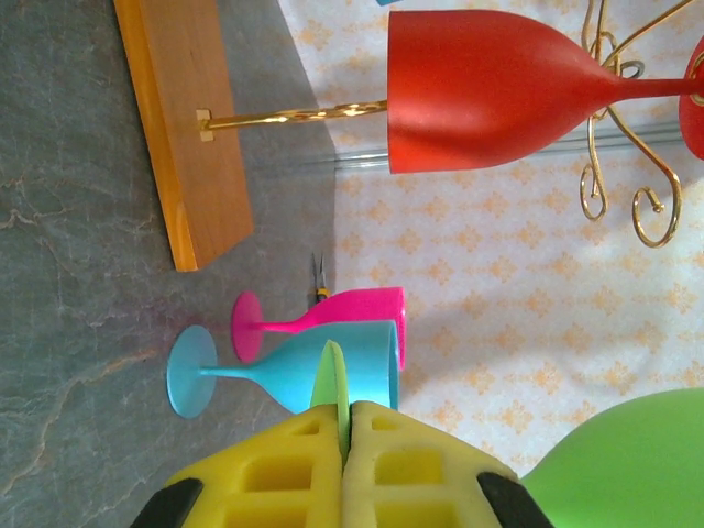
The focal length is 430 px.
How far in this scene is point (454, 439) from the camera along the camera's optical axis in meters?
0.073

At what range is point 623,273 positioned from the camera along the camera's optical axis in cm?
82.7

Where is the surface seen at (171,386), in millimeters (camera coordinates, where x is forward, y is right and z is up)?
(321, -131, -91)

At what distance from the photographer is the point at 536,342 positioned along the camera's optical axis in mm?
821

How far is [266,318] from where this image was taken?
0.520 metres

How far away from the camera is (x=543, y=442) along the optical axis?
30.27 inches

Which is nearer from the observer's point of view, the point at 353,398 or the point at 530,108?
the point at 530,108

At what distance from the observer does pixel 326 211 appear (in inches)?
33.89

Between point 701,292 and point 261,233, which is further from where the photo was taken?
point 701,292

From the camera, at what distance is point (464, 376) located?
0.828 m

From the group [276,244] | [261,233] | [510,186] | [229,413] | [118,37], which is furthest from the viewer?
[510,186]

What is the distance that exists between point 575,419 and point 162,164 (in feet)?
2.605

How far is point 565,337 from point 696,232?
32.5 cm

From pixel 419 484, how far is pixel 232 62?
1.564 ft

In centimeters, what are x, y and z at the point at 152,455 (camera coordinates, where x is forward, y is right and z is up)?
(29.9, -13.5, -13.3)

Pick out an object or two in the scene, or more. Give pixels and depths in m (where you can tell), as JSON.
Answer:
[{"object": "pink glass", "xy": [330, 317]}, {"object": "pliers", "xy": [319, 288], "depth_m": 0.761}, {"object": "blue glass", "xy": [281, 372]}, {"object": "red glass", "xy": [494, 94]}, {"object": "green glass", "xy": [633, 462]}]

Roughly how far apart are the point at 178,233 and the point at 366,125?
0.655 meters

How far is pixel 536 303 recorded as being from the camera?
843 millimetres
